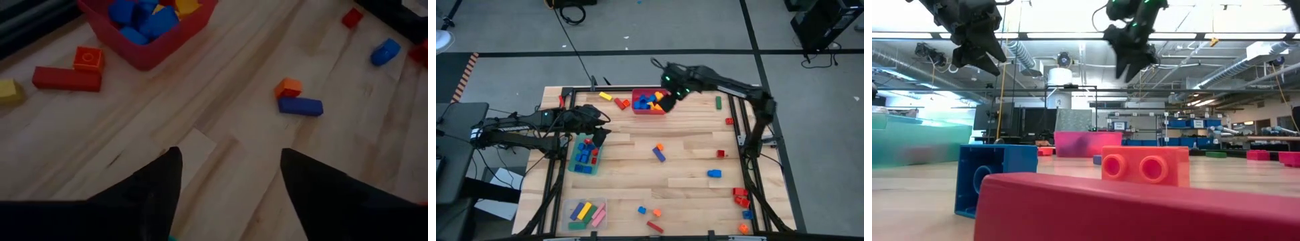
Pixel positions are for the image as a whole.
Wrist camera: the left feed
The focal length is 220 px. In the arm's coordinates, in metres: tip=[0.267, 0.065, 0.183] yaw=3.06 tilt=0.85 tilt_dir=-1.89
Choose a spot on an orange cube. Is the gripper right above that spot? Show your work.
Orange cube: pixel (289, 87)
Where the gripper would land: (186, 202)
Offset right in the picture ~ 0.147 m
Offset up in the picture ~ 0.173 m
Picture right, in the arm's axes = (cos(yaw), sin(yaw)) = (cos(3.06), sin(3.06)) = (-0.997, 0.082)
Picture up, in the arm's axes = (-sin(yaw), cos(yaw)) = (-0.082, -0.997)
Move = offset right * picture right + offset up * picture up = 0.147 * (-0.997, 0.082) + 0.173 * (-0.082, -0.997) = (-0.161, -0.160) m
Goal = tip + move = (0.267, 0.065) + (-0.161, -0.160) = (0.106, -0.095) m
Distance to move = sqrt((-0.161)**2 + (-0.160)**2) = 0.227 m
Lined up (within 0.02 m)? 0.227 >= 0.02, so no
